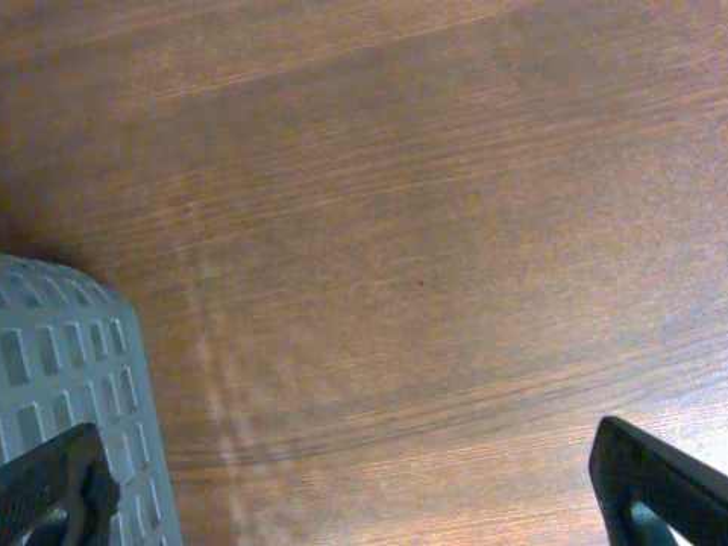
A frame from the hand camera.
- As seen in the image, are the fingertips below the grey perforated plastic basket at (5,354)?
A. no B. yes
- B
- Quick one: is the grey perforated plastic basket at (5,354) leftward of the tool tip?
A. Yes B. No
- A
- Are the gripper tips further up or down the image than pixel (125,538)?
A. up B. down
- A
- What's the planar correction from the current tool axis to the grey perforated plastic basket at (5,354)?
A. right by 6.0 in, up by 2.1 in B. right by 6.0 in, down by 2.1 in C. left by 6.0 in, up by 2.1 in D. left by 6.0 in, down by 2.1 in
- D
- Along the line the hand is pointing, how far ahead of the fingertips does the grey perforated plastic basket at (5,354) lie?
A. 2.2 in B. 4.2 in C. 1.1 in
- B
